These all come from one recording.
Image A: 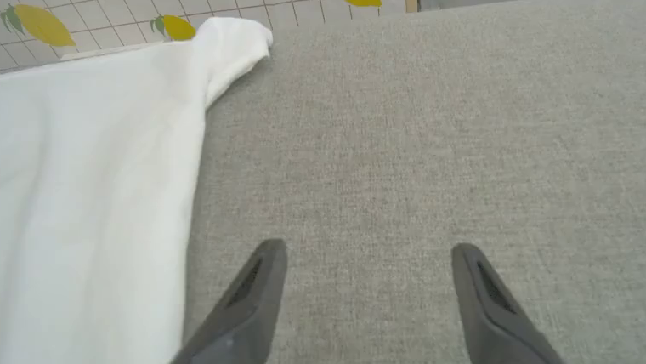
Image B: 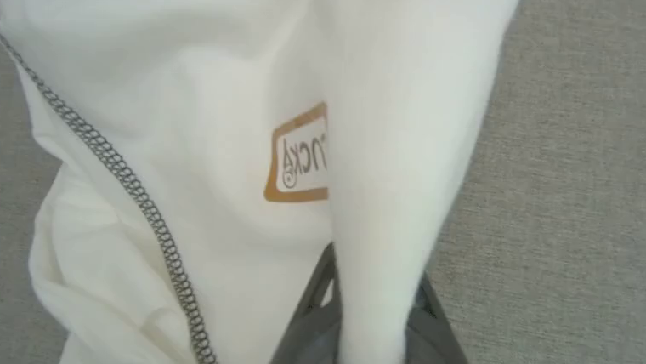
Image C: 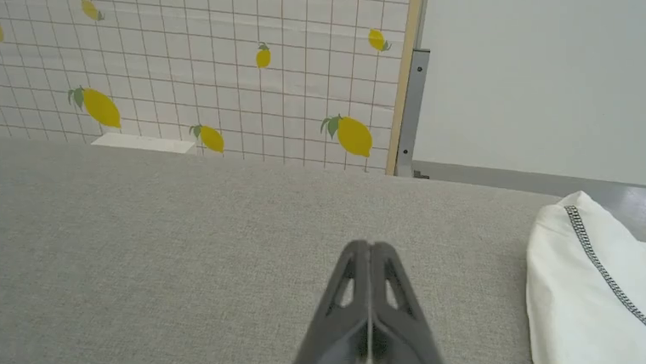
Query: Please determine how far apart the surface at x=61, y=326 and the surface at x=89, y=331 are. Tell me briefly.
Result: Looks like 0.7 inches.
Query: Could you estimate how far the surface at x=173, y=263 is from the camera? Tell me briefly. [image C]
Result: That's 12.1 inches.
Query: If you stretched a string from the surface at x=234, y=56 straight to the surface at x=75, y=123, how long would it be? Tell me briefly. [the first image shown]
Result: 3.5 inches or so.
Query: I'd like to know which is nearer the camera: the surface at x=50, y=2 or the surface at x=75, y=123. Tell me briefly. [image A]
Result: The surface at x=75, y=123, I think.
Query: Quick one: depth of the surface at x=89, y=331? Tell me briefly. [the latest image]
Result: 10.0 inches, roughly.
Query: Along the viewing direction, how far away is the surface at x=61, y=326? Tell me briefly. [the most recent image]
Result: Depth: 10.1 inches.
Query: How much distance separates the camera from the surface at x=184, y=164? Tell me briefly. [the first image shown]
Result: I'd estimate 6.9 inches.
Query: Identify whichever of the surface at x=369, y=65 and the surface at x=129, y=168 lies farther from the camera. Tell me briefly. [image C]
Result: The surface at x=369, y=65, by depth.
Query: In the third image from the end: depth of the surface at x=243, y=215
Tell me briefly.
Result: I'd estimate 6.3 inches.
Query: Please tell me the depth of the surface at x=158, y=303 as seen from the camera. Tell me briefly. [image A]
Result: It's roughly 5.3 inches from the lens.
